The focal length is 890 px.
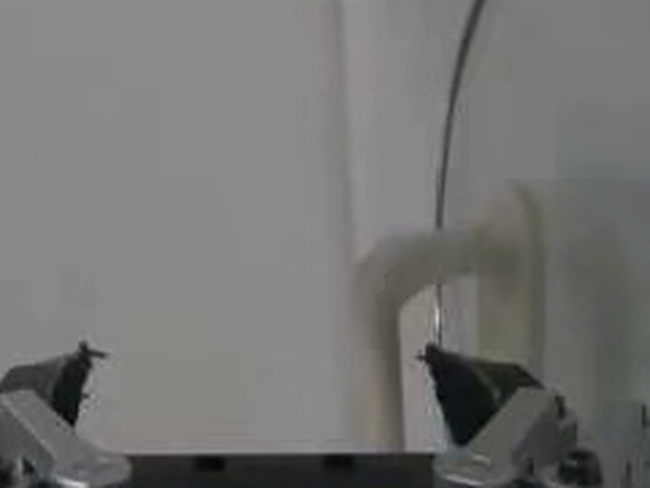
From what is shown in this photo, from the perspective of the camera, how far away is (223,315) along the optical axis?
0.587 metres

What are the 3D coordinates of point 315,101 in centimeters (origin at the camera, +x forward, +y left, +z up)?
(58.2, 0.7, 9.3)

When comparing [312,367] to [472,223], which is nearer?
[472,223]

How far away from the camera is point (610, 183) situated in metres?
0.250

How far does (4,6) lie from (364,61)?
8.75 inches

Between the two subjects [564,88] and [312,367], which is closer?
[564,88]

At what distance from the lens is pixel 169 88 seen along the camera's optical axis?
555mm

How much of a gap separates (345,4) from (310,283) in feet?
0.612

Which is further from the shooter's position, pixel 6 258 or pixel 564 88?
pixel 6 258

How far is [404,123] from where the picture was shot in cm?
43.5

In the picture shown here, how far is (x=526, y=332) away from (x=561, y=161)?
0.214ft

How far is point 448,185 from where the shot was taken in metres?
0.384

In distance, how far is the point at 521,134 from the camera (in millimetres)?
305

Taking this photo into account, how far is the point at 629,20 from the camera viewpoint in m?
0.233

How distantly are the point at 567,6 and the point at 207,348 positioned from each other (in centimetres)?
37.9

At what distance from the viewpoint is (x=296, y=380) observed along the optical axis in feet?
1.996

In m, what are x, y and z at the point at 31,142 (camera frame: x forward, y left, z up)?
(0.538, 0.184, 0.063)

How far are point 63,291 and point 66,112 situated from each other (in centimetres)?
11.3

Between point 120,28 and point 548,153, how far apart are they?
33.9 cm

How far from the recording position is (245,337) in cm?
59.2

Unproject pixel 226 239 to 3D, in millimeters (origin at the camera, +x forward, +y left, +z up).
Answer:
(580, 65, 3)
